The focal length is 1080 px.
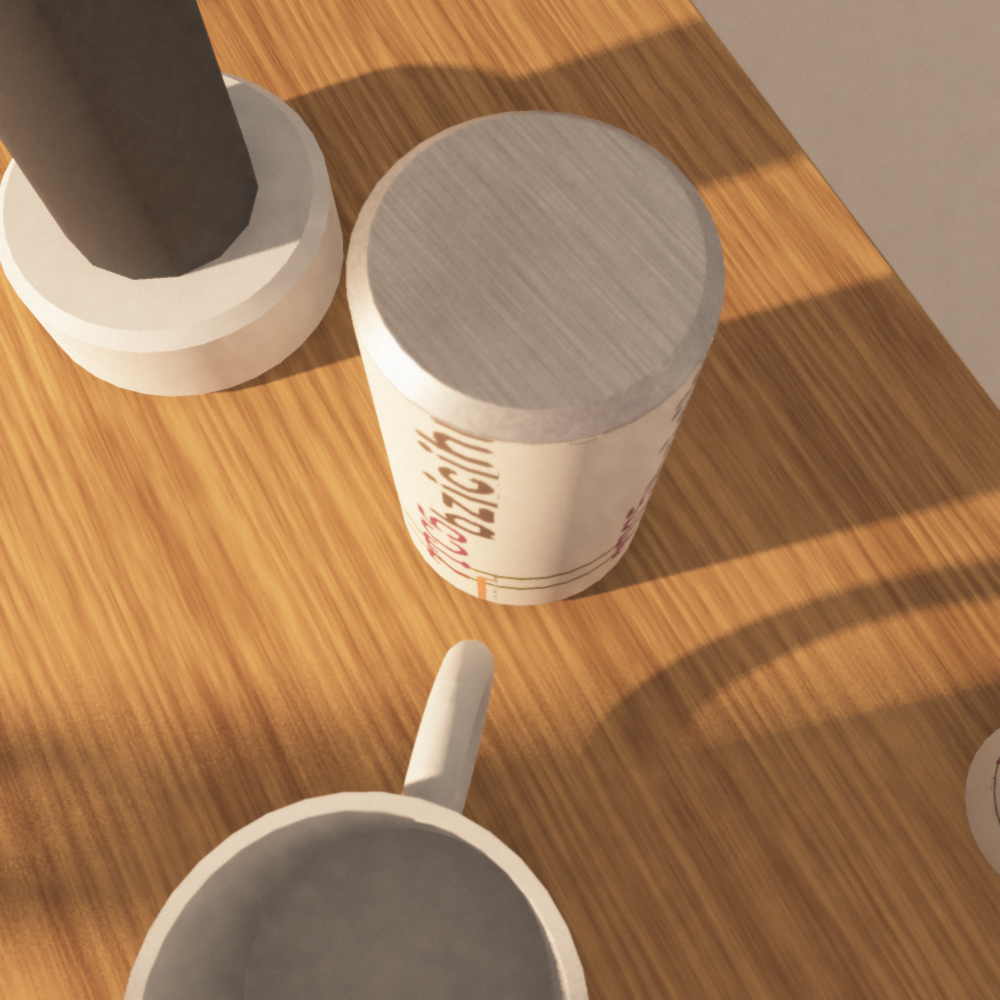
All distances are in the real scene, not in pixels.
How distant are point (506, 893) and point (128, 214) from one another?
0.185 metres

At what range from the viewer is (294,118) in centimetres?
30.1

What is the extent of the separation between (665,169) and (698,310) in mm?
28

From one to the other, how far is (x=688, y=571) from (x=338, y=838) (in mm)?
114

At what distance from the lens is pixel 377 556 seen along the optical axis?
11.56 inches

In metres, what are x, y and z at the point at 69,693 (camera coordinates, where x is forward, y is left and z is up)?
(0.281, 0.112, -0.050)

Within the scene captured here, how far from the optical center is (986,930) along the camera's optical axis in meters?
0.263

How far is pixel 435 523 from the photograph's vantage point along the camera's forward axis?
241mm

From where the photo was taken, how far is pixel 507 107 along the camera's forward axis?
1.123 ft

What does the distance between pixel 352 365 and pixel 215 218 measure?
5.9 cm

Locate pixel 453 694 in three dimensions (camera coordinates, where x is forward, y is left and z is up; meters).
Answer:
(0.208, 0.009, -0.037)

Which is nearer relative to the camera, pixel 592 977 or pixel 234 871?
pixel 234 871

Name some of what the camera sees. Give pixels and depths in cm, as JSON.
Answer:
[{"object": "can", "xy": [531, 342], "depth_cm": 17.9}]

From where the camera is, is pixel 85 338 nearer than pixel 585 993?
No

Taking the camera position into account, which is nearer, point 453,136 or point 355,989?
point 453,136

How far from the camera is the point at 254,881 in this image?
225 millimetres

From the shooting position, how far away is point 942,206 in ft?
4.639

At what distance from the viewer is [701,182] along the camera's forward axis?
33.3 centimetres
